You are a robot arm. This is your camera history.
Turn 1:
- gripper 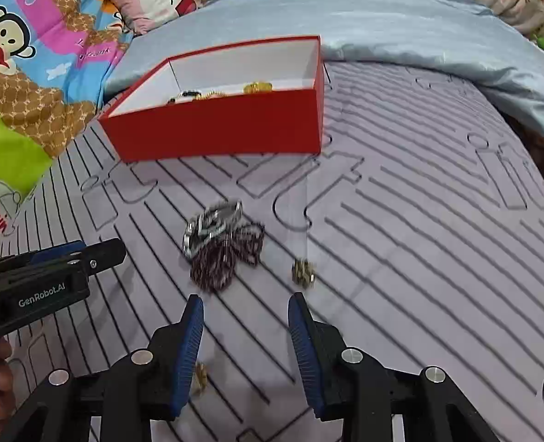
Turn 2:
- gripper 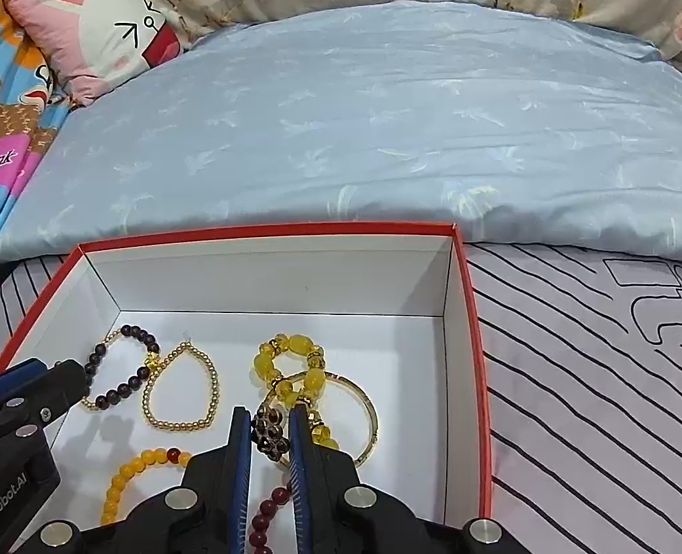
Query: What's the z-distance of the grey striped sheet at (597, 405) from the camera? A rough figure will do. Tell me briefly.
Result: About 7 inches.
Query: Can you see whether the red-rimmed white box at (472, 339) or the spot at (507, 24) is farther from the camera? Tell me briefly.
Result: The spot at (507, 24), by depth.
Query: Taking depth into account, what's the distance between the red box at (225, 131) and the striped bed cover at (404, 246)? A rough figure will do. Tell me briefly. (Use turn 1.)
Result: Best guess: 7 inches.
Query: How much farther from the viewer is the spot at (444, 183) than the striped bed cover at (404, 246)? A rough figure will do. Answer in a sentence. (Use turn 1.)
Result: Depth difference is 1 inch.
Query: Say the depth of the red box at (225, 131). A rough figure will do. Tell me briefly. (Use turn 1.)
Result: About 10 inches.
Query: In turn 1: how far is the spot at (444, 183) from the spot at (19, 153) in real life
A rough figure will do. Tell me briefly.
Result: Close to 23 inches.
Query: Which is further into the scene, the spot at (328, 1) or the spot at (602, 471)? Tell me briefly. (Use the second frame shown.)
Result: The spot at (328, 1).
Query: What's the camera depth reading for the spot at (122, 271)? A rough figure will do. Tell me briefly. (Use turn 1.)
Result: About 8 inches from the camera.
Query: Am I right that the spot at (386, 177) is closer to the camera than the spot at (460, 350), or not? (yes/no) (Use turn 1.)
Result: no
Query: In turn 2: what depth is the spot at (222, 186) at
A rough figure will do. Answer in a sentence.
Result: It's roughly 12 inches from the lens.
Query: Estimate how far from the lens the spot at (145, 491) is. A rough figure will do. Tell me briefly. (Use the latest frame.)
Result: Approximately 6 inches.
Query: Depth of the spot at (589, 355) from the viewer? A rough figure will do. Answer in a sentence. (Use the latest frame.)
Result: The camera is 8 inches from the spot at (589, 355).
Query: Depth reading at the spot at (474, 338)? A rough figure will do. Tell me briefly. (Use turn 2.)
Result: About 6 inches.
